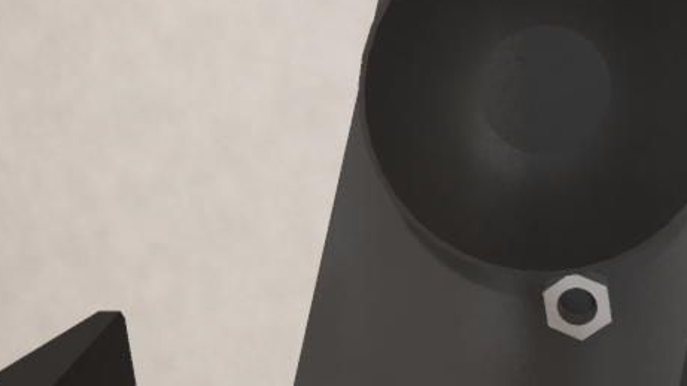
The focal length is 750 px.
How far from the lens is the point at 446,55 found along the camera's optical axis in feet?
1.257

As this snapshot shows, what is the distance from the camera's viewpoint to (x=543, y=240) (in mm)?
362

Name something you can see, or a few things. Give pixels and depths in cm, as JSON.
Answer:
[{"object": "nut", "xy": [572, 321], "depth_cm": 39.0}]

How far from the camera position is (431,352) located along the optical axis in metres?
0.431

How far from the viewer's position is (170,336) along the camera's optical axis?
1.372m

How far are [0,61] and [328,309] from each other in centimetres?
114.8

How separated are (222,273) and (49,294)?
1.210 ft

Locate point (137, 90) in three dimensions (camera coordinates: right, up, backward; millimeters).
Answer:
(-350, 175, -1296)

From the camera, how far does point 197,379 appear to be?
54.00 inches

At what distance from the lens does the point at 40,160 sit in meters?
1.388

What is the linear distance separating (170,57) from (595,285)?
101.8 cm

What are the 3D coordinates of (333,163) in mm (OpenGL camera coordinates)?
(-16, 48, -1208)

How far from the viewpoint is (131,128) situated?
1.315 m

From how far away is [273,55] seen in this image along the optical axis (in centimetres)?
120.6
